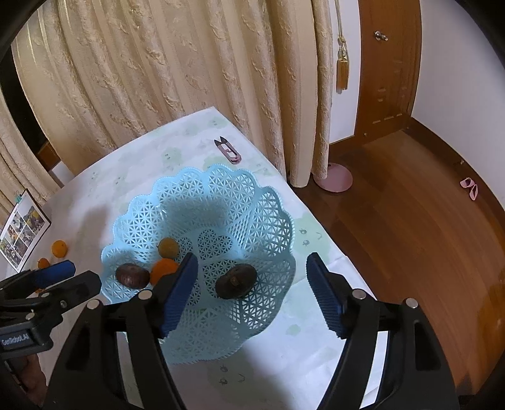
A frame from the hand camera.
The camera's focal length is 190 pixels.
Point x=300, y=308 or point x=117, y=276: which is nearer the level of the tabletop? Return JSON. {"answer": "point x=300, y=308"}
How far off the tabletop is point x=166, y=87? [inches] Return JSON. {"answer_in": 3.2}
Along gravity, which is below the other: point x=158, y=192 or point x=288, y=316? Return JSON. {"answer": "point x=288, y=316"}
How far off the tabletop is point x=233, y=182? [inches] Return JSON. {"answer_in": 1.7}
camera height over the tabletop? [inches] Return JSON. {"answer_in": 7.7}
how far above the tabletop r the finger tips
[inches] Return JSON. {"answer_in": 2.8}
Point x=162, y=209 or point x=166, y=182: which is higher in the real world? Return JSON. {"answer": "point x=166, y=182"}
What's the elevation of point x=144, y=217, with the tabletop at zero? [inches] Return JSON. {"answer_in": 1.3}
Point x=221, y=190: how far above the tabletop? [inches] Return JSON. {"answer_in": 1.3}
